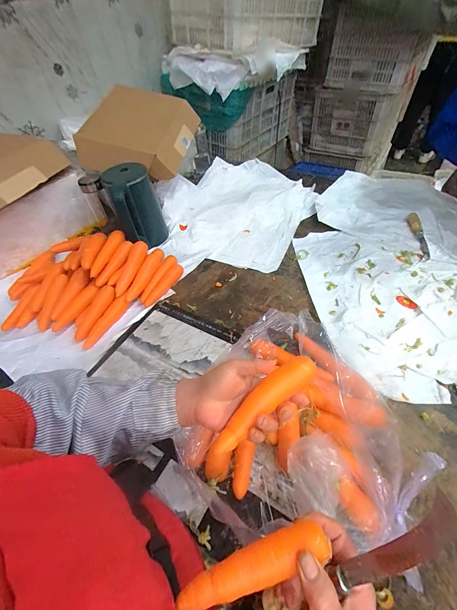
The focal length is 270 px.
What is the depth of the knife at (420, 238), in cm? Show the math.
Edges: (409, 214), (429, 259)
True span parallel to the image plane ≈ 13.9 cm
Span in the image = √((429 - 409)² + (259 - 214)²) = 49 px
Depth = focal length · true span / span in the image = 270 · 13.9 / 49 = 76.6 cm
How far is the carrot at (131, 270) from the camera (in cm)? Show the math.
Edges: (142, 241), (118, 297)
True span parallel to the image plane ≈ 16.1 cm
Span in the image = √((142 - 118)² + (297 - 241)²) = 61 px
Depth = focal length · true span / span in the image = 270 · 16.1 / 61 = 71.3 cm
